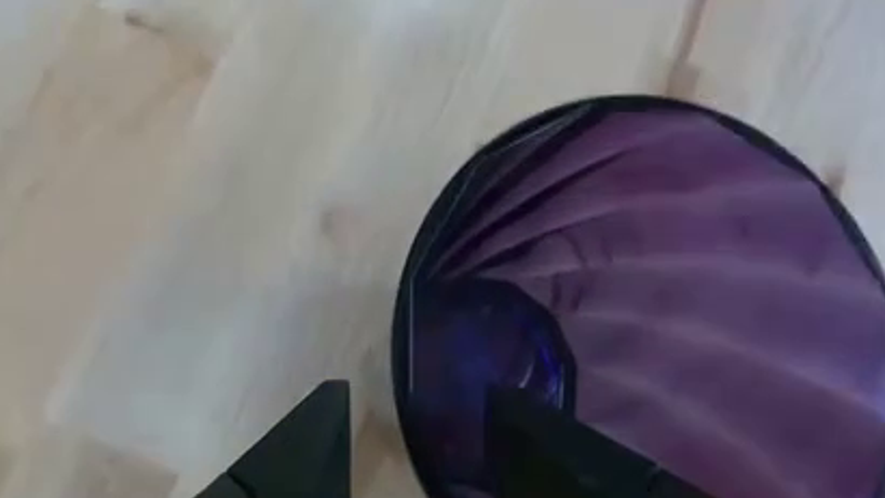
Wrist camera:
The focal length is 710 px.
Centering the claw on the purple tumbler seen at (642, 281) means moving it 4.3 centimetres right and 1.0 centimetres up.
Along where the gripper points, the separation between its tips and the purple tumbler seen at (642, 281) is 3.2 centimetres.
